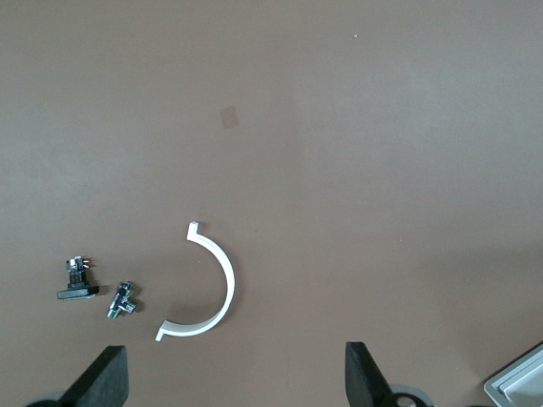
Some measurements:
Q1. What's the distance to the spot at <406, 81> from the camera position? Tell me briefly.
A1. 53.4 cm, roughly.

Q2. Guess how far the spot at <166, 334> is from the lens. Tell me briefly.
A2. 55.6 cm or so.

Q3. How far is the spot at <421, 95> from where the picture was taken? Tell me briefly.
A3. 53.5 cm or so.

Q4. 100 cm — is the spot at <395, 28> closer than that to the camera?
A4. yes

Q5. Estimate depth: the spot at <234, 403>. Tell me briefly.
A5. 58.6 cm from the camera.

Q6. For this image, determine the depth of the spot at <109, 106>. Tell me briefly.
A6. The depth is 55.2 cm.

